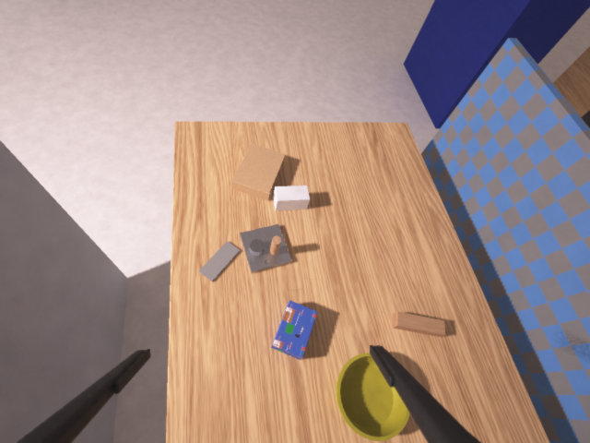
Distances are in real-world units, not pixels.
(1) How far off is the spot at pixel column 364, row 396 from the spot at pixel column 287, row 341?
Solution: 6 inches
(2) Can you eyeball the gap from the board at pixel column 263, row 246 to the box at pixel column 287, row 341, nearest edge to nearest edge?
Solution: 3 inches
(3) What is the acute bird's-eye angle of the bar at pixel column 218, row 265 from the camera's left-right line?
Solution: 56°
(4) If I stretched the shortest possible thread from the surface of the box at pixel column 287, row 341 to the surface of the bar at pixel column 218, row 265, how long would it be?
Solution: 5 inches
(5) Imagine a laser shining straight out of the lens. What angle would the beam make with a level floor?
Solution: 59°
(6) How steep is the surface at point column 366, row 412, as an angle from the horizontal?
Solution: 0°
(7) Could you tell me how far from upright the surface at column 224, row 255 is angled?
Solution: 90°
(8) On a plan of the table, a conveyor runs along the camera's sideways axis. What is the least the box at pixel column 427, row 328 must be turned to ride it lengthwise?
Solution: 9°
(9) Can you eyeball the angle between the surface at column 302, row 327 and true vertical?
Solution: 90°
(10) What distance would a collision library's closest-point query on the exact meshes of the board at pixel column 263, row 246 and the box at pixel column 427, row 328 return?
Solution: 8 inches
